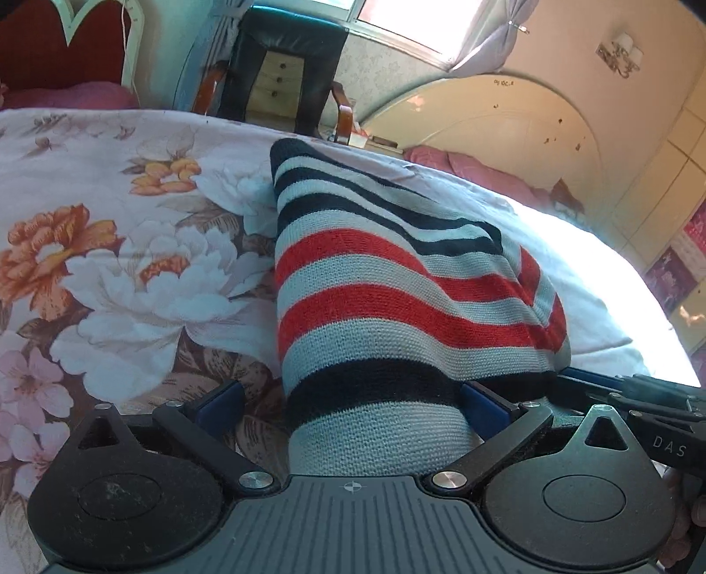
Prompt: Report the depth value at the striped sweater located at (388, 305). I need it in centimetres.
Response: 12.9 centimeters.

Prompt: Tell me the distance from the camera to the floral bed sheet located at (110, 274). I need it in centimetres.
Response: The camera is 15.6 centimeters from the floral bed sheet located at (110, 274).

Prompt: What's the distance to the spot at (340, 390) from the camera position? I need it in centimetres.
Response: I'd estimate 10.4 centimeters.

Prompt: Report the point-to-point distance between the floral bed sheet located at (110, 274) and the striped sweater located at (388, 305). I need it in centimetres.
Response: roughly 15.9 centimeters

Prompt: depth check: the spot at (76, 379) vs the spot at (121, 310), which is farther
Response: I think the spot at (121, 310).

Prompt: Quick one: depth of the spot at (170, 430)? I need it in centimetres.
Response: Roughly 7.8 centimeters.

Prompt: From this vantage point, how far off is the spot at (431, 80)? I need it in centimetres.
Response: Roughly 134.8 centimeters from the viewpoint.

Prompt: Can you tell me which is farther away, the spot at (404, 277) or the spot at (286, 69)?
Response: The spot at (286, 69) lies farther out.

